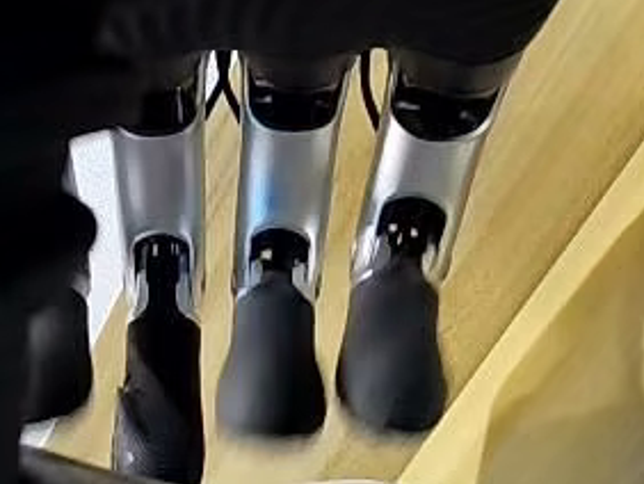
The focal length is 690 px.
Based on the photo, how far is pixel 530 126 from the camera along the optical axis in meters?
0.139

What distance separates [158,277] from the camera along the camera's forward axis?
0.417 feet

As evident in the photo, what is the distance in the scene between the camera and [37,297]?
0.190 feet

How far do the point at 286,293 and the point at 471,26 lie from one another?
0.068 metres

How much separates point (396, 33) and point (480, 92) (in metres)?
0.037

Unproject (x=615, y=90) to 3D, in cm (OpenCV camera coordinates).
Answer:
(4.9, -2.5, 13.0)

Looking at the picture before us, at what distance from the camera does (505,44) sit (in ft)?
0.273

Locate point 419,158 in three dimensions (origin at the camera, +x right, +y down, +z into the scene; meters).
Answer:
(0.016, -0.014, 0.124)

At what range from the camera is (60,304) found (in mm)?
104

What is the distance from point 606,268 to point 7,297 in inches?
3.98

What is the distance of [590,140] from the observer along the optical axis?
133 millimetres

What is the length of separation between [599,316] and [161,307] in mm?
75

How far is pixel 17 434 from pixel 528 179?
0.356 feet

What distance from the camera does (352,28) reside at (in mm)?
75

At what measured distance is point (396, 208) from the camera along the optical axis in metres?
0.127

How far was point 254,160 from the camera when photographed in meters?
0.134

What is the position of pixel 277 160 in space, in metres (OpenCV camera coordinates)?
(-0.009, -0.015, 0.132)
